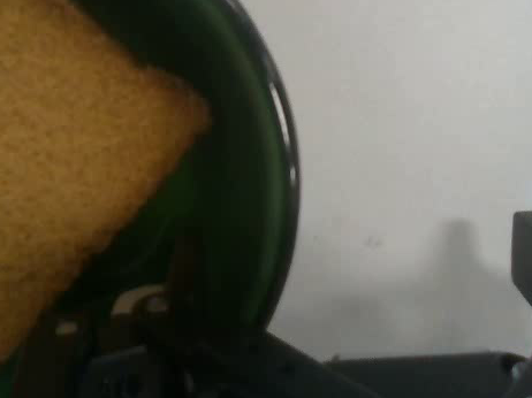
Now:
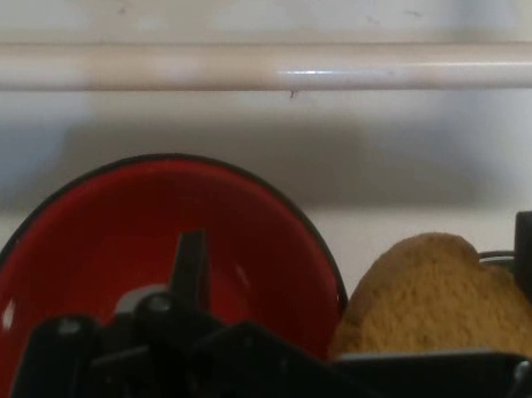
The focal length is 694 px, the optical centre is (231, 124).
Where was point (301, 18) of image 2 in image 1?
out of view
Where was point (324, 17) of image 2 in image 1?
out of view
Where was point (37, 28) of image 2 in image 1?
out of view
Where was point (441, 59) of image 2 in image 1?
out of view
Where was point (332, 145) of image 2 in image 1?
out of view
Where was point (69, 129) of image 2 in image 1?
out of view
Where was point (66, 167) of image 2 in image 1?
out of view
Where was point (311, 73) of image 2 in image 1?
out of view
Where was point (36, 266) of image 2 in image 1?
out of view
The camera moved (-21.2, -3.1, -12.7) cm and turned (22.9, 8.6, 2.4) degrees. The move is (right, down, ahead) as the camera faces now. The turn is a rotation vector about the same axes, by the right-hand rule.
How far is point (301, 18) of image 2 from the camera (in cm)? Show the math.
Same point in image 1: out of view, so can't triangulate
Estimated depth ≈ 42.3 cm
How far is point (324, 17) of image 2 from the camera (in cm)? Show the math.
Same point in image 1: out of view, so can't triangulate
Estimated depth ≈ 42.4 cm
